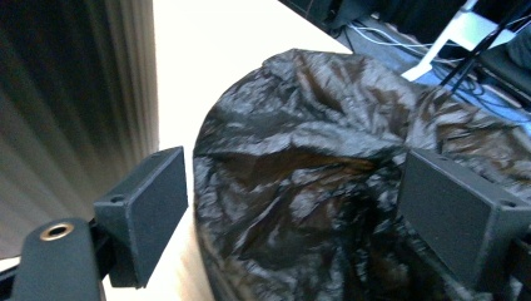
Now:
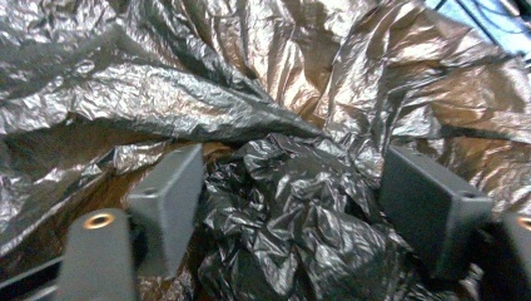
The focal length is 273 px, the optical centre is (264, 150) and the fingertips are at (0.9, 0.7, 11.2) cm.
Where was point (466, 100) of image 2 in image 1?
[493, 154]
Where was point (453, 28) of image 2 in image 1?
[469, 106]
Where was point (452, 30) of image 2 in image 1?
[469, 107]
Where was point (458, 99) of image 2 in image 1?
[487, 153]
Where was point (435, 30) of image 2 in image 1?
[459, 106]
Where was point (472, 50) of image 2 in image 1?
[485, 119]
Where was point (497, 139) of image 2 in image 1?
[521, 179]
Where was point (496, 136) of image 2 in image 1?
[519, 177]
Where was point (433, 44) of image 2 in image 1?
[459, 114]
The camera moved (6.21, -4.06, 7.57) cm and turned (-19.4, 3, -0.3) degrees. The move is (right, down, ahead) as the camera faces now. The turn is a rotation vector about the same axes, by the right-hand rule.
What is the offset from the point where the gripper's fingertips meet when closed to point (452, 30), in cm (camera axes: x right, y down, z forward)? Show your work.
Match in image 1: (469, 107)
Lens distortion: too large to triangulate
Depth ≈ 14.4 cm
Right of the camera = (x − centre x) × depth / focal length = (452 − 264) × 14.4 / 273 = 9.9 cm
Down from the camera = (y − centre y) × depth / focal length = (30 − 150) × 14.4 / 273 = -6.3 cm
Offset = (right, down, depth) − fingertips = (9.9, -6.3, 14.4) − (0.9, 0.7, 11.2) = (9.0, -7.0, 3.2) cm
Is that point where the fingertips would close? no
